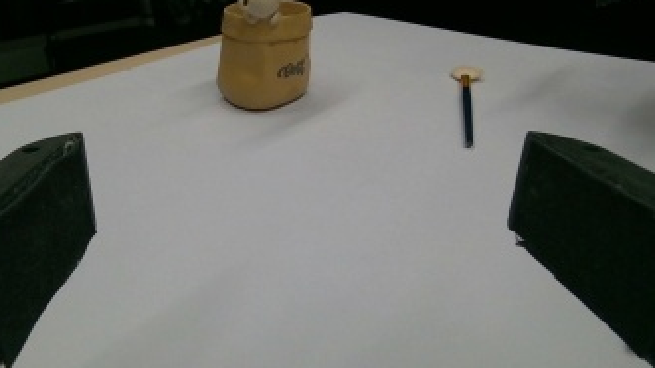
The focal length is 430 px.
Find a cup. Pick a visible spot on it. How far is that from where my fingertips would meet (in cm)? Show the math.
Where the fingertips would meet: pixel (309, 154), depth ≈ 11.2 cm
Cup: pixel (264, 54), depth ≈ 34.4 cm
Ahead = object depth - fingertip depth = 34.4 - 11.2 = 23.2 cm
Right of the fingertips ≈ -1.5 cm
Down from the fingertips ≈ -7.6 cm
Total distance = sqrt(ahead^2 + right^2 + down^2) = sqrt(23.2^2 + (-1.5)^2 + (-7.6)^2) = 24.5 cm
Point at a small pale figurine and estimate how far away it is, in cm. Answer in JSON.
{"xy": [260, 0], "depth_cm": 31.8}
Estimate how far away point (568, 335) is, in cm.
17.6
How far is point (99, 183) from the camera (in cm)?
27.3
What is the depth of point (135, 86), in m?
0.423
